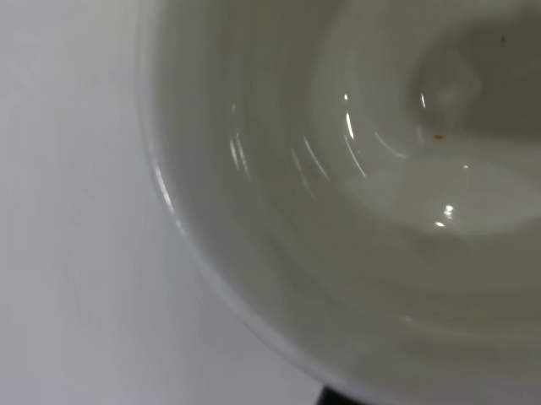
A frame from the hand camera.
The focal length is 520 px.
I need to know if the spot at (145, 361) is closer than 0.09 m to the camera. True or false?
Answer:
False.
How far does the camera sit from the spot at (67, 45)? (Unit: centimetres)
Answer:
21.0 cm or so.
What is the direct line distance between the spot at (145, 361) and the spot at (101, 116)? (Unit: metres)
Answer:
I'd say 0.107 m.
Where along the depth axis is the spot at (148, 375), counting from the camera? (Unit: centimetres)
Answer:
It's about 22.5 cm away.
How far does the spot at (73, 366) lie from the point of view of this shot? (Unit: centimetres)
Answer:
It's about 24.7 cm away.
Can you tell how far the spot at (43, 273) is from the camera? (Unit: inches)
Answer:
The depth is 9.4 in.
